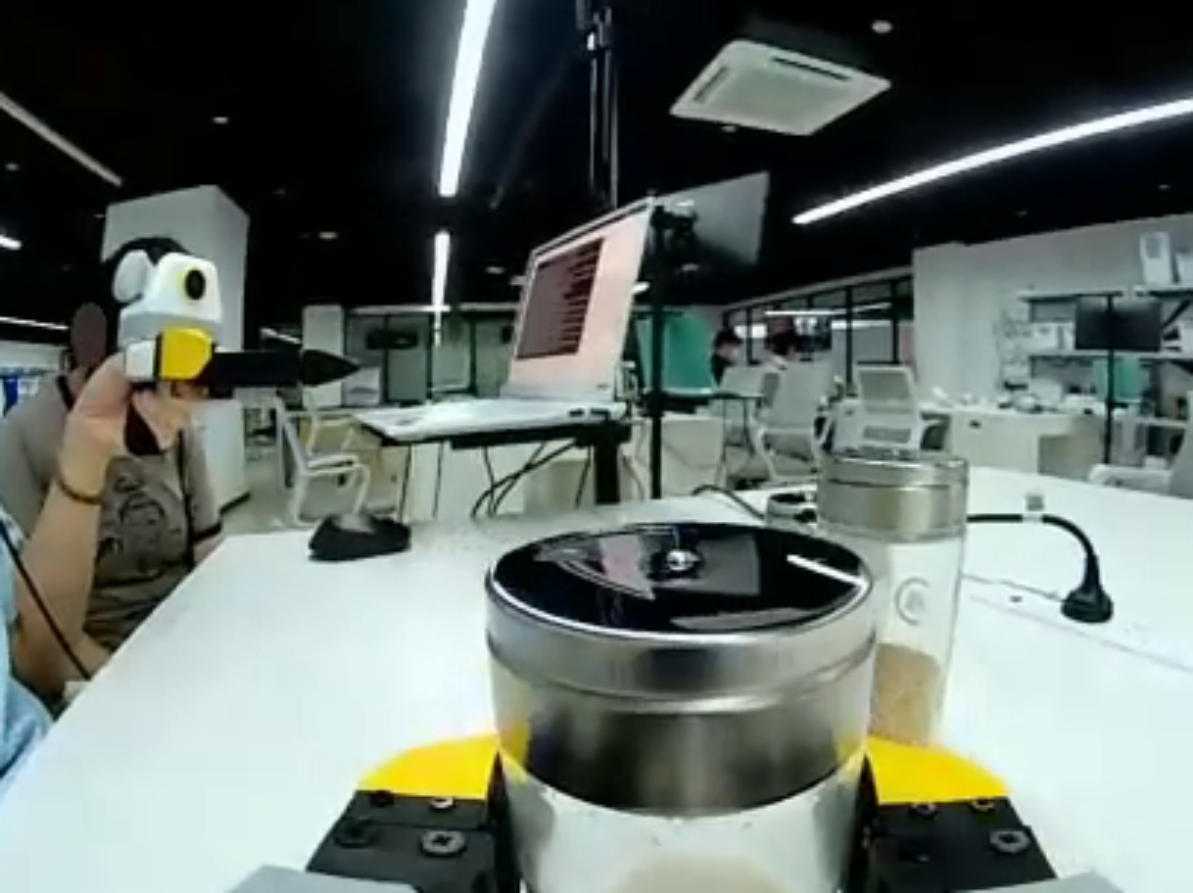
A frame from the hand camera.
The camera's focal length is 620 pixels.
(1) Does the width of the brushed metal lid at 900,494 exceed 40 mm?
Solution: No
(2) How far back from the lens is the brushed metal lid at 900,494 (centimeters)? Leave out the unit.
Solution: 18.8
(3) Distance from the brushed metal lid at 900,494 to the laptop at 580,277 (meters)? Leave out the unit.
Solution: 0.675
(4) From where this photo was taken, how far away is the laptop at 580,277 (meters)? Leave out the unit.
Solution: 0.778
